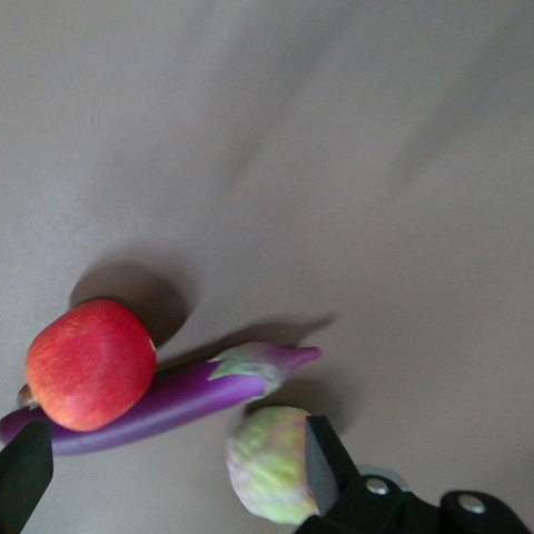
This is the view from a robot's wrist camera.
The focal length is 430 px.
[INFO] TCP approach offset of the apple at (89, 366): 63 millimetres
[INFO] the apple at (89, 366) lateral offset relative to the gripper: 51 millimetres left
